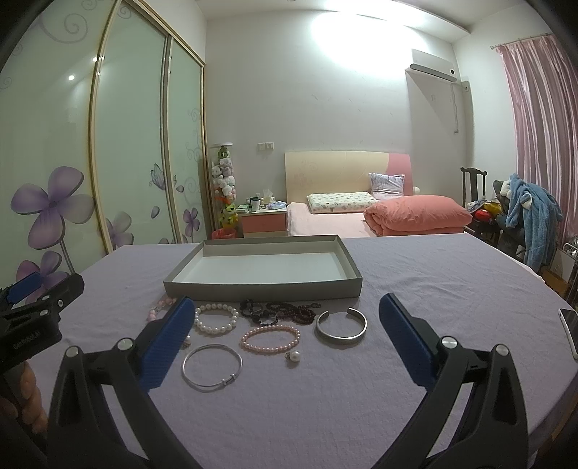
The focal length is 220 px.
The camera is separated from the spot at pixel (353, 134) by 7 feet.
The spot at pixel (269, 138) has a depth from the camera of 7 feet.
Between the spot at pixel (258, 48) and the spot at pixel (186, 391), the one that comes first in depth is the spot at pixel (186, 391).
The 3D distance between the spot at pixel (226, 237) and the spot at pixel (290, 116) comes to 5 feet.
